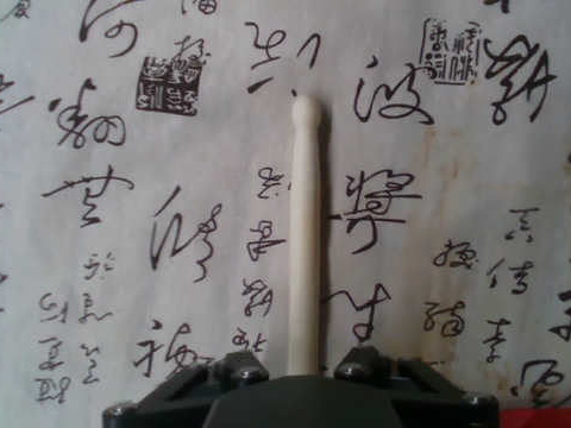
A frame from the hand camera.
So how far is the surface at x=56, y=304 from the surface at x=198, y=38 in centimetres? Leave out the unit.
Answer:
15.5
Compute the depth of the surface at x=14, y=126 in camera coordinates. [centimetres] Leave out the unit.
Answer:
28.5
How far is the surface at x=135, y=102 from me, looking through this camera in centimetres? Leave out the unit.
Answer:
27.6
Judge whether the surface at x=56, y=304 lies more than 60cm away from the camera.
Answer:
No
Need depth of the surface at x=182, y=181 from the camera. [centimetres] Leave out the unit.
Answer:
27.5
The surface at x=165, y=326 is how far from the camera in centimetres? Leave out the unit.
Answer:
27.8
